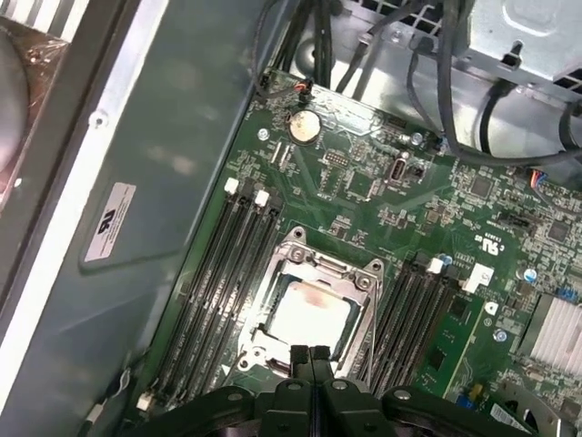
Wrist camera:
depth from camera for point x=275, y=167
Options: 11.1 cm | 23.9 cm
23.9 cm

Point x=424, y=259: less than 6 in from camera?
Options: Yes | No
No

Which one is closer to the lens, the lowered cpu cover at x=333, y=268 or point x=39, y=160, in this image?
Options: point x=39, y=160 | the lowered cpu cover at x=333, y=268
point x=39, y=160

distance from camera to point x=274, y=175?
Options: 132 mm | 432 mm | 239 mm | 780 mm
239 mm

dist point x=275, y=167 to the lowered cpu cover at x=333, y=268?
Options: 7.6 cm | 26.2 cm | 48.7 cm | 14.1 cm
7.6 cm

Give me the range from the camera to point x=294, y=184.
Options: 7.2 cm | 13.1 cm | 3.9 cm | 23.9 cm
23.9 cm

